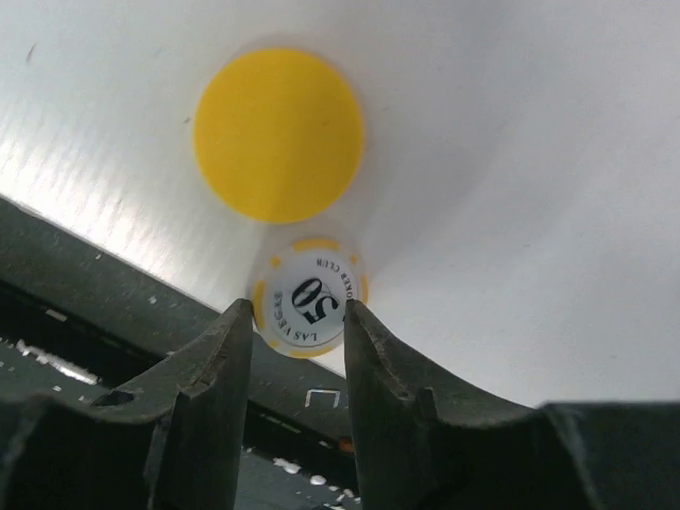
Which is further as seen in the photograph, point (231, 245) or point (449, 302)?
point (449, 302)

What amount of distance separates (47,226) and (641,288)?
21.6cm

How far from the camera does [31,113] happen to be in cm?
12.1

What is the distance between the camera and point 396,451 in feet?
0.24

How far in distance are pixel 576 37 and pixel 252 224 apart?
11.5cm

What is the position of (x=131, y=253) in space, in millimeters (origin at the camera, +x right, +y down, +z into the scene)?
(-66, 0, 138)

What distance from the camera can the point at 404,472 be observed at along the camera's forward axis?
0.07m

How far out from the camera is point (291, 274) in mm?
143

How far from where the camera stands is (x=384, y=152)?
14.5cm

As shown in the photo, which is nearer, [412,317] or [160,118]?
[160,118]

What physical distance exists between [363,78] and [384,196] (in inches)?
1.44

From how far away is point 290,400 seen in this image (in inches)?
7.36

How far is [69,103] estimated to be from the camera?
0.12m

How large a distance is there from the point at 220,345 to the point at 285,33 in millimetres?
88

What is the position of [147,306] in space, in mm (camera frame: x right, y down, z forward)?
(-71, 19, 162)

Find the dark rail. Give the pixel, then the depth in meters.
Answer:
[9, 287], 0.150 meters

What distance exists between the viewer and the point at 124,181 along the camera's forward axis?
0.13 m
